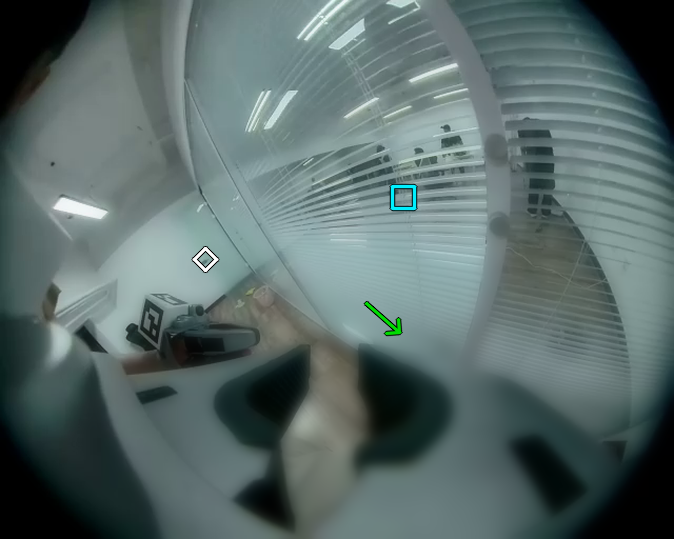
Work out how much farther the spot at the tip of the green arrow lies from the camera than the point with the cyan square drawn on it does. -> 32.2 cm
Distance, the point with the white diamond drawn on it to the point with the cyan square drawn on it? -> 408.9 cm
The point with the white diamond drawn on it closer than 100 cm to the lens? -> no
